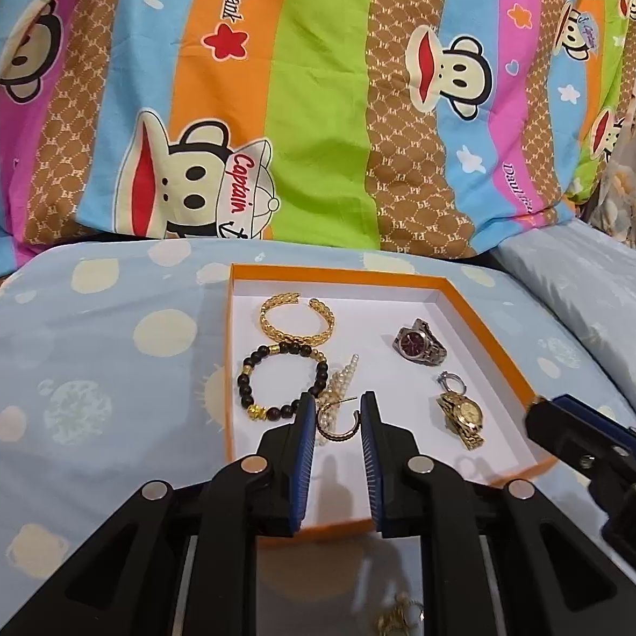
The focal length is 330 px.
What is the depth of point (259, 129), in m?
0.38
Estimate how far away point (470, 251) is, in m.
0.45
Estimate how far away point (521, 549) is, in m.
0.05
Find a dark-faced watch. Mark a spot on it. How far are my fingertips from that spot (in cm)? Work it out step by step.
Where the fingertips would meet: at (335, 401), depth ≈ 13.1 cm
Dark-faced watch: at (415, 343), depth ≈ 25.7 cm
Forward = object depth - fingertip depth = 25.7 - 13.1 = 12.6 cm
Right of the fingertips ≈ 6.3 cm
Down from the fingertips ≈ -1.3 cm
Total distance = √(forward² + right² + down²) = √(12.6² + 6.3² + (-1.3)²) = 14.1 cm
